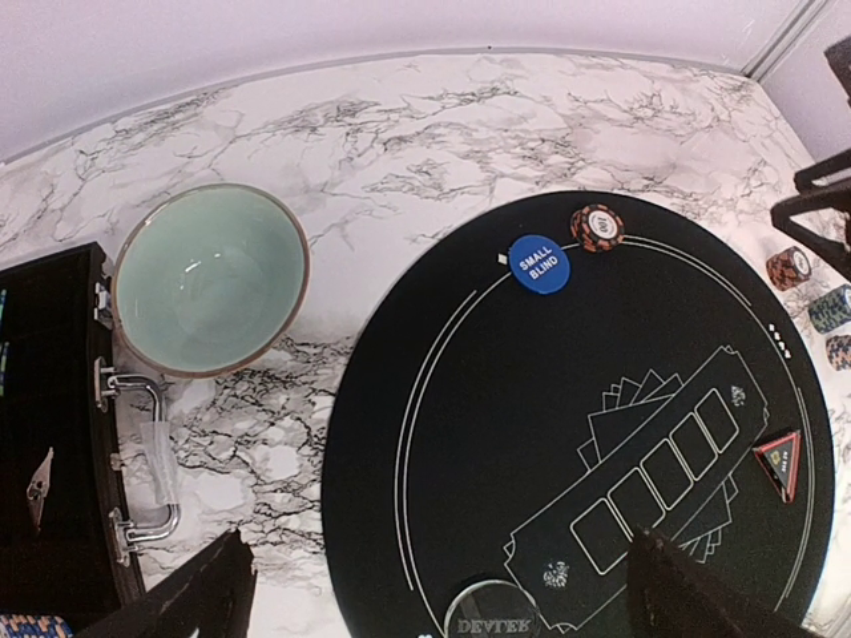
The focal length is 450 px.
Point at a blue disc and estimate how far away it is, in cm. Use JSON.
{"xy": [539, 262], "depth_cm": 32.8}
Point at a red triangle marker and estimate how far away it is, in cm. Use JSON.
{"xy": [778, 455], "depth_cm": 30.5}
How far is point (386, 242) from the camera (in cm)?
31.9
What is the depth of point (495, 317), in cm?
31.0
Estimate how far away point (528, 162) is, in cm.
37.0
